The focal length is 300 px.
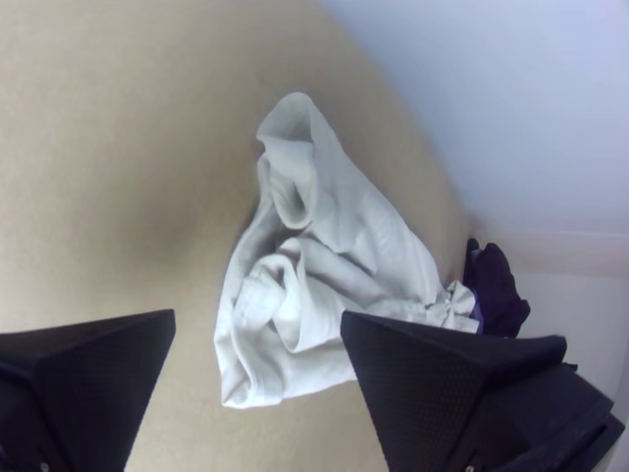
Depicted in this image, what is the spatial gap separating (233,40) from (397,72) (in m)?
0.38

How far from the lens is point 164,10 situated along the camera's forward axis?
12.0 cm

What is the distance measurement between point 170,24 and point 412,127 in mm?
357

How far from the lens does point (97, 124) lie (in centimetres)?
10.2

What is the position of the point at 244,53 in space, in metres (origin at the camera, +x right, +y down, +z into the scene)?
(-0.040, -0.119, 0.166)

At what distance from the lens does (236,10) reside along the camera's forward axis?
6.27 inches

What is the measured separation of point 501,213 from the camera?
87.8cm

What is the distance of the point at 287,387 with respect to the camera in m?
0.16

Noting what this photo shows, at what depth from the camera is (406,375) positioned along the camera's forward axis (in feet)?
0.24

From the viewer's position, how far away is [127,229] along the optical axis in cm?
11.6

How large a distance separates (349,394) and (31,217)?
302mm

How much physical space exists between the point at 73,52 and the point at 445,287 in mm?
628

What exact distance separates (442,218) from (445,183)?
76 mm

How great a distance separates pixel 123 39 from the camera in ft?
0.34

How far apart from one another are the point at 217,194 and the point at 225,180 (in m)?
0.01

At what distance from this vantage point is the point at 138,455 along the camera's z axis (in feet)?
0.37

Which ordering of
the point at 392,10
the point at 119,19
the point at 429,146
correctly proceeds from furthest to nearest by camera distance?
the point at 429,146 > the point at 392,10 > the point at 119,19

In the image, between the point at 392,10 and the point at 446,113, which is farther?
the point at 446,113

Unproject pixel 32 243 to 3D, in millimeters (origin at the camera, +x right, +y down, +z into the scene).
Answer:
(-111, 2, 81)

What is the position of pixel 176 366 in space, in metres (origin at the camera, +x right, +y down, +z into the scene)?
(-0.070, 0.070, 0.136)

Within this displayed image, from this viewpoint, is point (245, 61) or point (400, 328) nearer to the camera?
point (400, 328)

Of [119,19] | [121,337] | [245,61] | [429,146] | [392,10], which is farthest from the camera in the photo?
[429,146]

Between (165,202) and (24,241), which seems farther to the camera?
(165,202)
